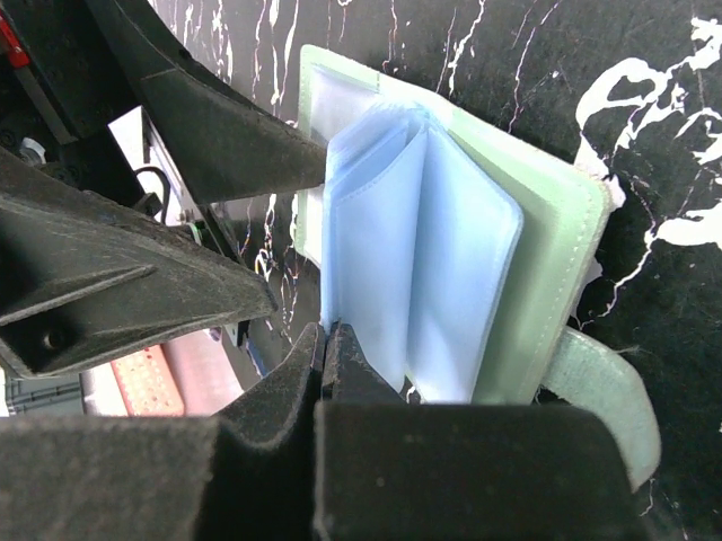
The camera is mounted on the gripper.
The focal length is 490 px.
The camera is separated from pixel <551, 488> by 1.2 in.
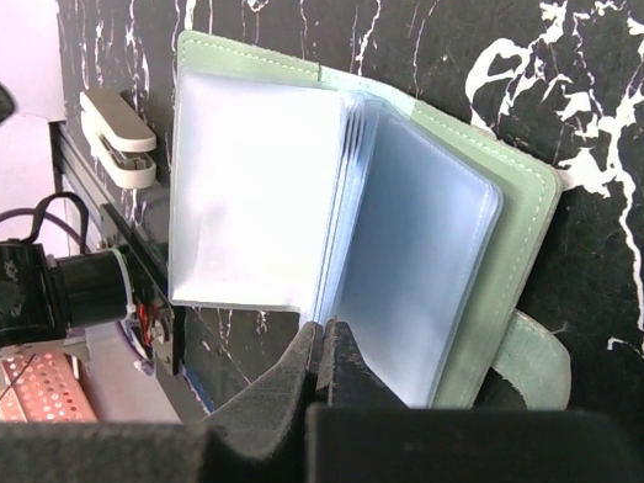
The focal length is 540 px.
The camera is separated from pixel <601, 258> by 5.1 in.
